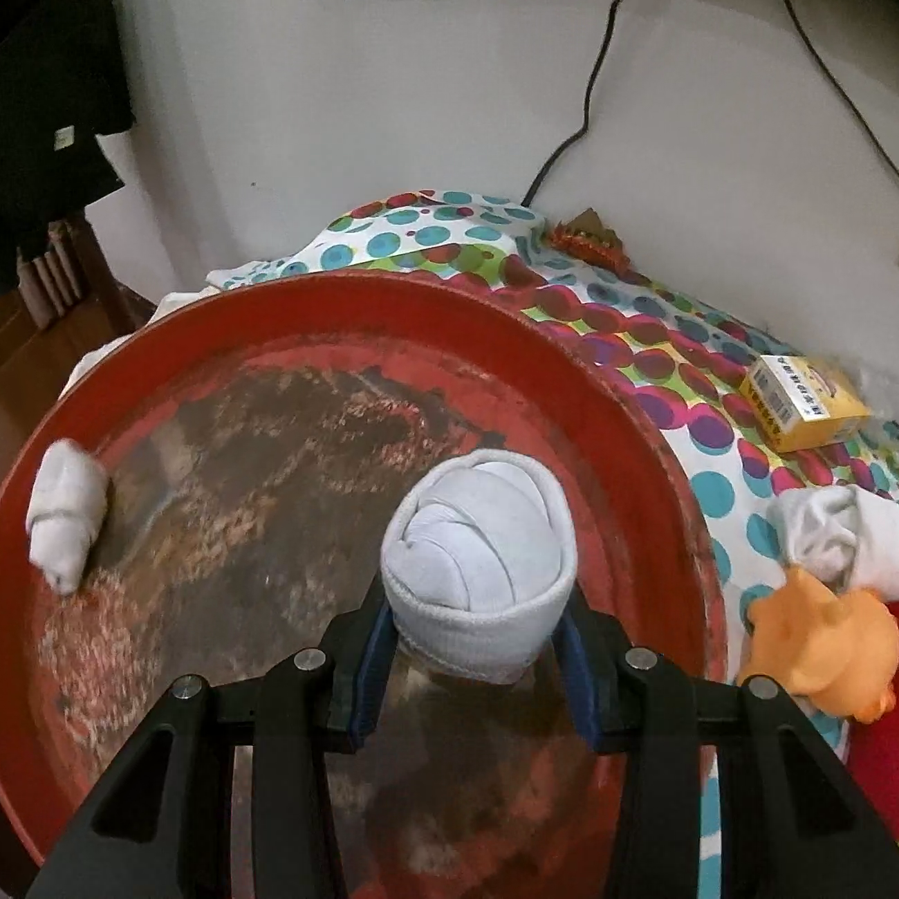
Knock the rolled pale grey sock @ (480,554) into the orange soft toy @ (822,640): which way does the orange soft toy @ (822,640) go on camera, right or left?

right

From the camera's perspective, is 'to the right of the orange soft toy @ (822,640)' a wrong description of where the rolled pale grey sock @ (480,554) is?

yes

